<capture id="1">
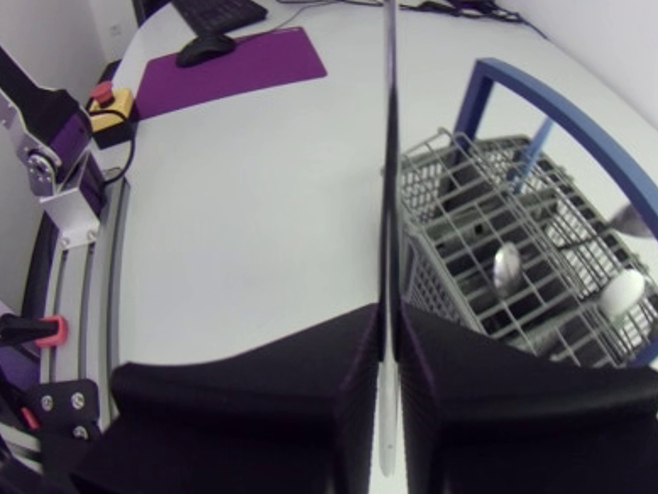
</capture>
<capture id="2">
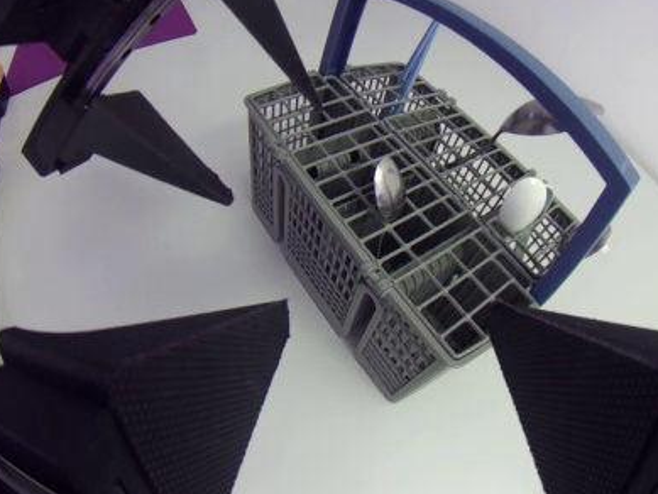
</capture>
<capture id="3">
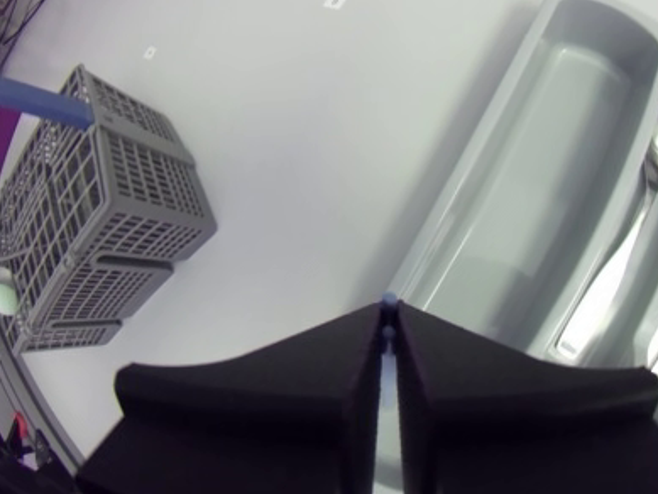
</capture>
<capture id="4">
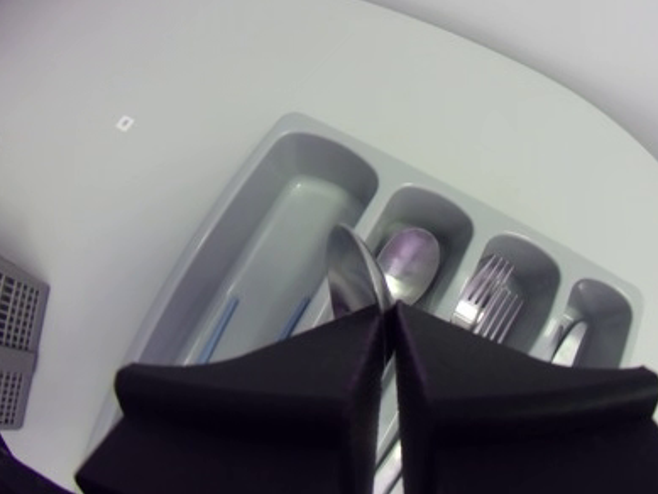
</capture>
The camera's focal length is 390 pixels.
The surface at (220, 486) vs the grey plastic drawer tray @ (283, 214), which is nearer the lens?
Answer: surface at (220, 486)
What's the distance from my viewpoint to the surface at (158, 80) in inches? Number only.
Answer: 13.6
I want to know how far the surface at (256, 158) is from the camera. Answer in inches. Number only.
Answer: 9.6
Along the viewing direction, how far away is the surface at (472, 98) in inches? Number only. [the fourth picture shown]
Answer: 12.8
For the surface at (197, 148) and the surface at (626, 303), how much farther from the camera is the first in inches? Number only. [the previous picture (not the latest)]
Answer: 5.4
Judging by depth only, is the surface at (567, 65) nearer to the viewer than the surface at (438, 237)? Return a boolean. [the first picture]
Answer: False
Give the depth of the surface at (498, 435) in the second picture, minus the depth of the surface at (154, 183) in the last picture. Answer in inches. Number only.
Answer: -2.1
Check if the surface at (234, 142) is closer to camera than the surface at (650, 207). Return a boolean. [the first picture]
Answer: False
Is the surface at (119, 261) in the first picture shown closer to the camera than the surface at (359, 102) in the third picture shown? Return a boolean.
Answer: False
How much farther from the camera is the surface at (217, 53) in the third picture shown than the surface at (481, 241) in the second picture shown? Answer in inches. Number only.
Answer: 5.1
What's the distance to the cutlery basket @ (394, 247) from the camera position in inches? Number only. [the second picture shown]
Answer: 7.9
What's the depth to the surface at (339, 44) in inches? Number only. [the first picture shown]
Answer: 26.7
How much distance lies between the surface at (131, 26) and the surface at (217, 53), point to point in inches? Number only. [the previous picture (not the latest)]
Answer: 8.0
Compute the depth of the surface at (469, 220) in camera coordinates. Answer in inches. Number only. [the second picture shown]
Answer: 8.3
